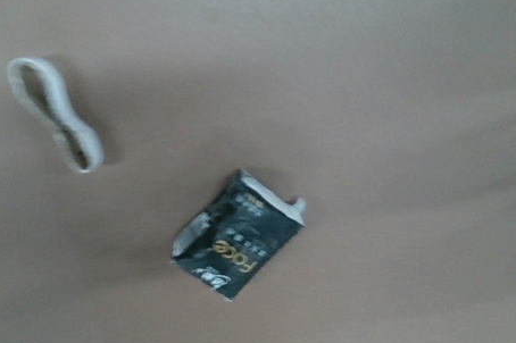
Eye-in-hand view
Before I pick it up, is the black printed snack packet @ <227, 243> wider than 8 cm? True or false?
false
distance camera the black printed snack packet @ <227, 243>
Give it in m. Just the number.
0.286
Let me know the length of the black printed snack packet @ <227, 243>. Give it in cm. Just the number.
7.6
